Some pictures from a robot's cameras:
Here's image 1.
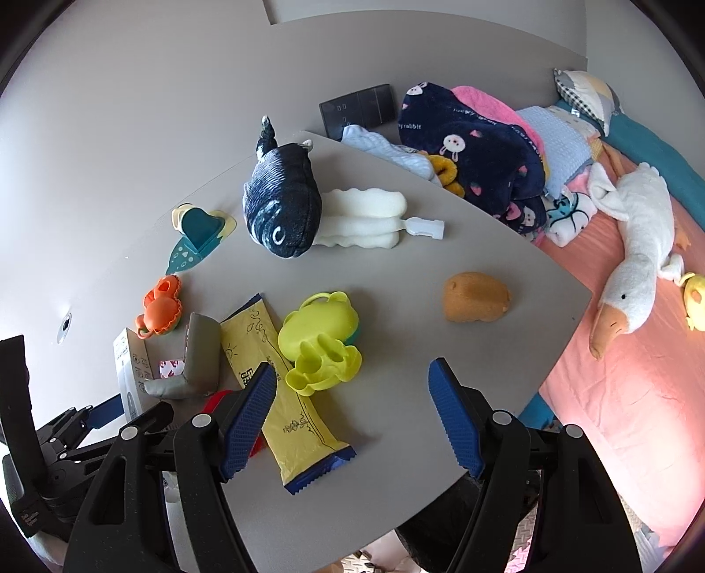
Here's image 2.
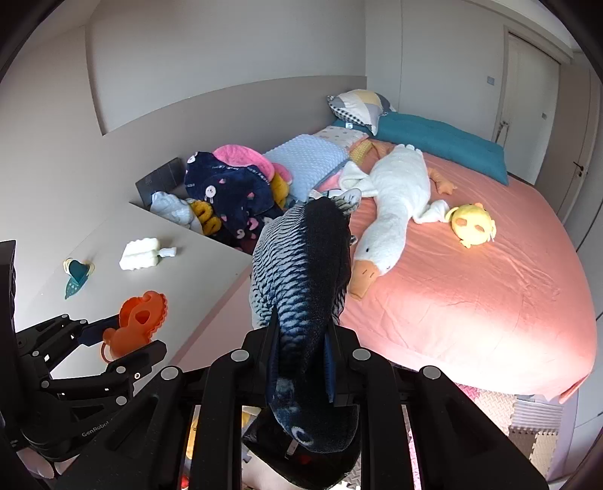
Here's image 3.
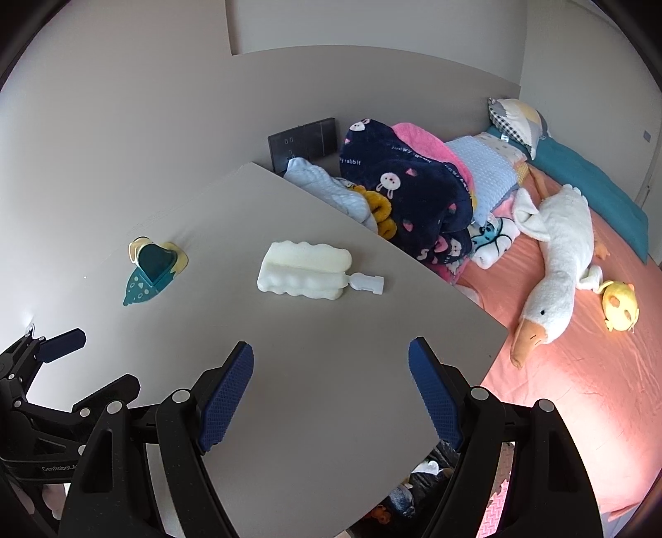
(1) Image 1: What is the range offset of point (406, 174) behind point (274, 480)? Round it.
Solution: 14 cm.
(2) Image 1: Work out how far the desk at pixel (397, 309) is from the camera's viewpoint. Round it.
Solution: Its depth is about 19 cm.
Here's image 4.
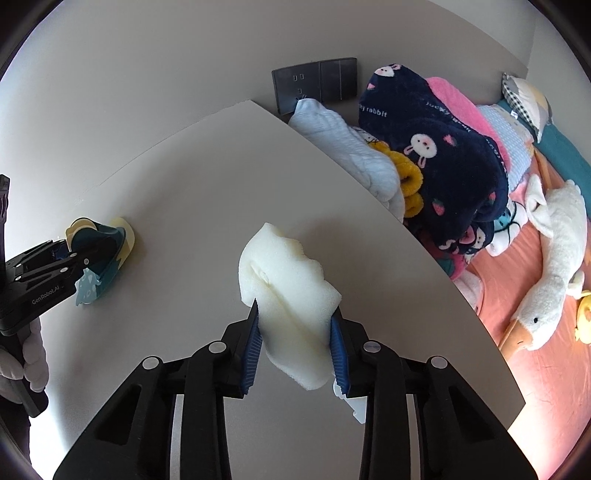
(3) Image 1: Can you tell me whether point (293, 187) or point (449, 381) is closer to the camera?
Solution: It's point (449, 381).
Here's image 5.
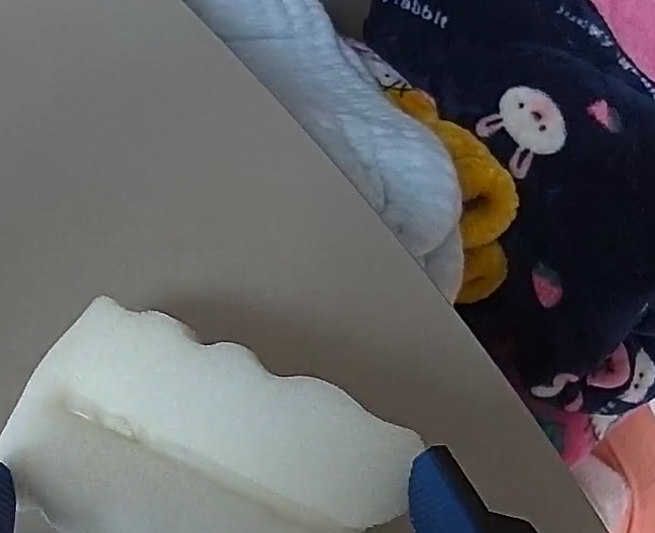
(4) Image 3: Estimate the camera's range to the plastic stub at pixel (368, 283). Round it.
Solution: Close to 23 cm.
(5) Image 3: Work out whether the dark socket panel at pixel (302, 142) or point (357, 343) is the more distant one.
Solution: The dark socket panel at pixel (302, 142), I'd say.
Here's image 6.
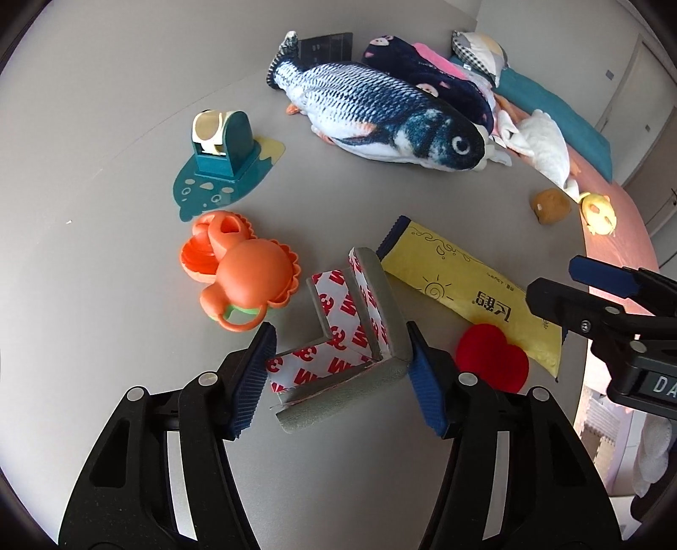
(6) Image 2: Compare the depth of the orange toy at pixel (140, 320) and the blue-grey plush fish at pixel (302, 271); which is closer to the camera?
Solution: The blue-grey plush fish, by the look of it.
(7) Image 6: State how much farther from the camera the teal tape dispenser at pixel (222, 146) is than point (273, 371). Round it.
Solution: 5 cm behind.
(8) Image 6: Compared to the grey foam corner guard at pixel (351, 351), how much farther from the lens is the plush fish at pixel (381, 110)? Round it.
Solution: Looks like 5 cm.
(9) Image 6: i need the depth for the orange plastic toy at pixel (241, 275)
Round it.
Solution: Roughly 11 cm from the viewpoint.
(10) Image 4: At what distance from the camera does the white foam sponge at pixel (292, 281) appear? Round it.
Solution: Maybe 11 cm.
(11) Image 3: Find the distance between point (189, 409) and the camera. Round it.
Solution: 7 cm.
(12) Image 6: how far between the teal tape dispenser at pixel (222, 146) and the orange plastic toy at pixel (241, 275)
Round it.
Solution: About 10 cm, straight-line.
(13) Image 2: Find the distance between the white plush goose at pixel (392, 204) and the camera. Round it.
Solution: About 75 cm.
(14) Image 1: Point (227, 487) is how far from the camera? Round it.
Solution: I'd say 14 cm.
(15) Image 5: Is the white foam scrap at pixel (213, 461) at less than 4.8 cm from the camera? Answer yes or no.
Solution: No.
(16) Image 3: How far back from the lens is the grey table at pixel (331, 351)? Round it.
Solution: Roughly 21 cm from the viewpoint.
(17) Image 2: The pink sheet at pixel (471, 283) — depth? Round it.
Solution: Roughly 62 cm from the viewpoint.
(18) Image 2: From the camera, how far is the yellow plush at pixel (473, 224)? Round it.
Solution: Estimated at 69 cm.
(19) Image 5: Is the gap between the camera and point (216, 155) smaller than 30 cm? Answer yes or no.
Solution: Yes.
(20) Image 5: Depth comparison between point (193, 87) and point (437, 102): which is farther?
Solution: Point (437, 102) is further away.
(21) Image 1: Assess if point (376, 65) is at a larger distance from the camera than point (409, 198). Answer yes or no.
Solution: Yes.
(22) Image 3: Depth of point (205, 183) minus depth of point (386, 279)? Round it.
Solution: Looks like 15 cm.
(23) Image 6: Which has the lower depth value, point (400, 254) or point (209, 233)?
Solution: Point (209, 233) is nearer the lens.
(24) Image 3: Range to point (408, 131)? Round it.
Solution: The camera is 46 cm from point (408, 131).
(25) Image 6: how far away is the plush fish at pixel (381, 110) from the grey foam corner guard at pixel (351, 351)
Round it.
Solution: It comes to 15 cm.
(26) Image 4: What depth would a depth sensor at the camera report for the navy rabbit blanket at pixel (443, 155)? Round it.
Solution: That's 24 cm.
